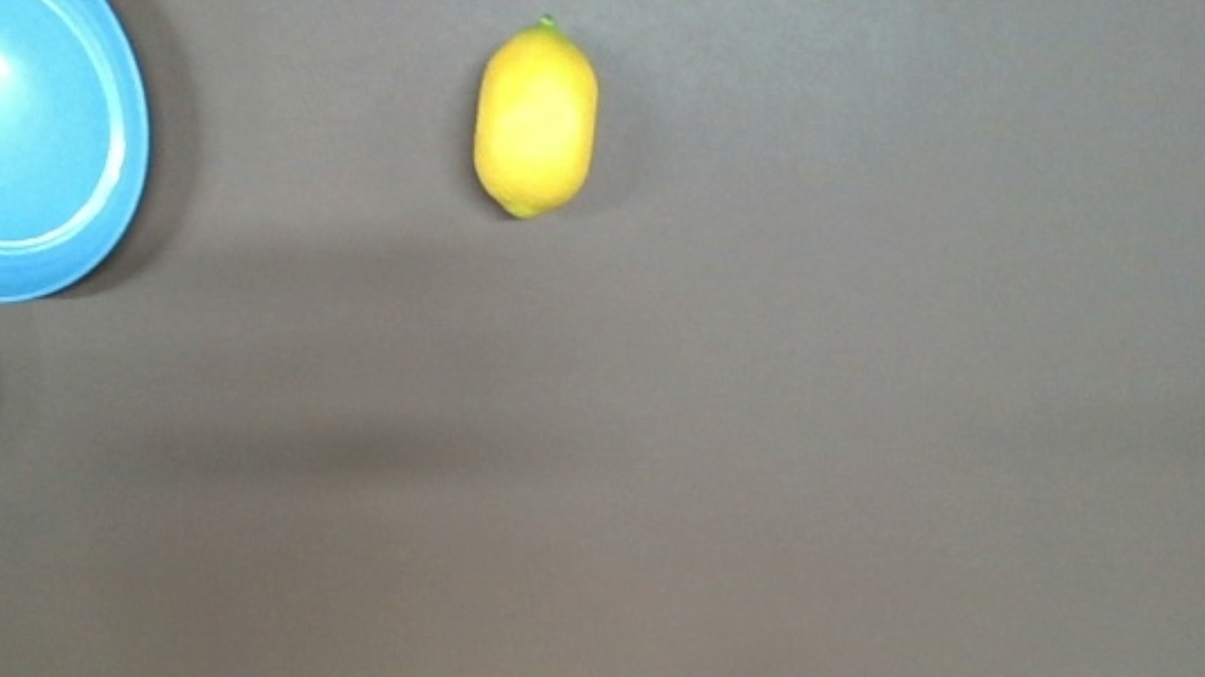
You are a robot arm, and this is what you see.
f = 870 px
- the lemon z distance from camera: 395 millimeters
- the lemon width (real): 55 millimeters
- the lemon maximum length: 94 millimeters
